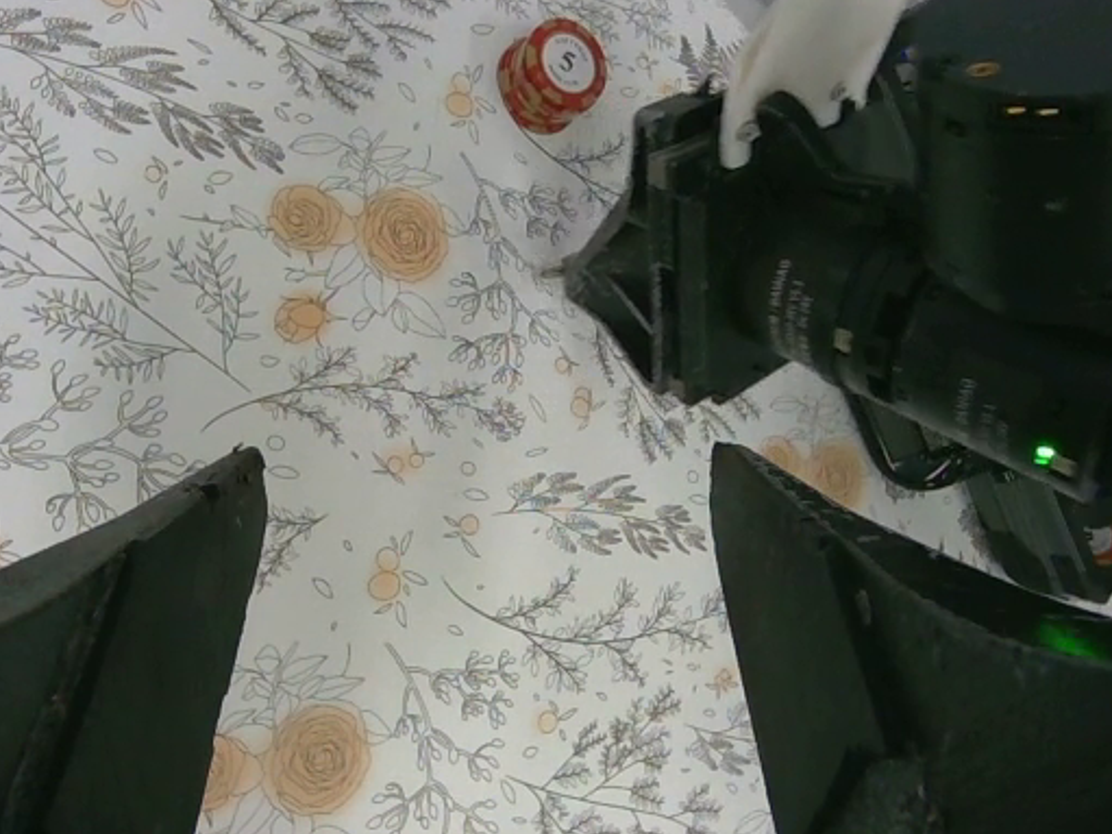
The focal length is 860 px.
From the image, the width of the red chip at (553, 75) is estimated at 2in.
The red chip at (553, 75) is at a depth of 14in.
